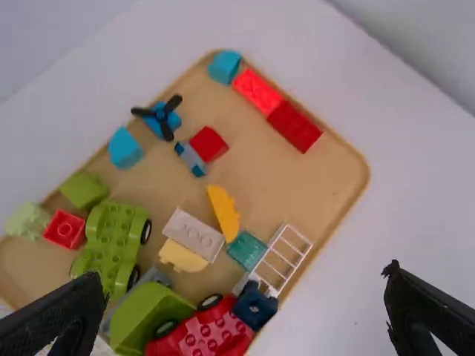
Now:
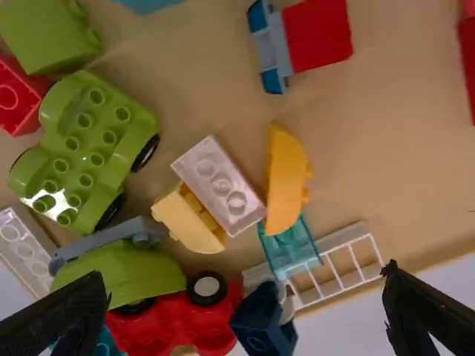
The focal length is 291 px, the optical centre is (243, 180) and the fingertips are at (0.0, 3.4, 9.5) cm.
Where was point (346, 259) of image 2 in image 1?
[286, 248]
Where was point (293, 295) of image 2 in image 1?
[268, 286]
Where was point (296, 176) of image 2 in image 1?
[227, 204]
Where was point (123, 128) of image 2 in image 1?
[130, 219]
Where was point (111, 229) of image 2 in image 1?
[137, 283]
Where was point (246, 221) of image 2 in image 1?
[216, 249]
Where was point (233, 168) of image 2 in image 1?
[196, 220]
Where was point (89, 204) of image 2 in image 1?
[120, 272]
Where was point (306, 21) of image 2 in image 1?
[201, 141]
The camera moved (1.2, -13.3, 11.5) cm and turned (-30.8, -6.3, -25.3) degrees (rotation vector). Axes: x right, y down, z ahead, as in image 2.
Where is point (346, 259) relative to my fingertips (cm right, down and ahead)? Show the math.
In image 1: (286, 248)
Lens distortion: small
With the camera's turn undone = (286, 248) rotated by (30.8, 6.3, 25.3) degrees = (320, 112)
Shift in y = 112 − 259 = -147 px
Pixels from centre = 112 − 180 = -68 px
Depth = (focal length × move down − pixels from centre × move ahead) / shift = (291 × (-13.3) − (-68) × 11.5) / (-147) = (-3870.3 − (-782)) / (-147) = -3088.3 / (-147) = 21.0 cm
Right of the camera = (x − centre x) × depth / focal length = (346 − 243) × 21.0 / 291 = 7.4 cm
Down from the camera = (y − centre y) × depth / focal length = (259 − 180) × 21.0 / 291 = 5.7 cm
Offset = (right, down, depth) − fingertips = (7.4, 5.7, 21.0) − (0.0, 3.4, 9.5) = (7.4, 2.3, 11.5) cm
Is that point where the fingertips would close? no
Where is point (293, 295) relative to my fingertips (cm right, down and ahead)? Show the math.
In image 1: (268, 286)
Lens distortion: small
With the camera's turn undone = (268, 286) rotated by (30.8, 6.3, 25.3) degrees = (286, 137)
Shift in y = 137 − 295 = -158 px
Pixels from centre = 137 − 180 = -43 px
Depth = (focal length × move down − pixels from centre × move ahead) / shift = (291 × (-13.3) − (-43) × 11.5) / (-158) = (-3870.3 − (-494.5)) / (-158) = -3375.8 / (-158) = 21.4 cm
Right of the camera = (x − centre x) × depth / focal length = (293 − 243) × 21.4 / 291 = 3.7 cm
Down from the camera = (y − centre y) × depth / focal length = (295 − 180) × 21.4 / 291 = 8.5 cm
Offset = (right, down, depth) − fingertips = (3.7, 8.5, 21.4) − (0.0, 3.4, 9.5) = (3.7, 5.1, 11.9) cm
Is that point where the fingertips would close? no
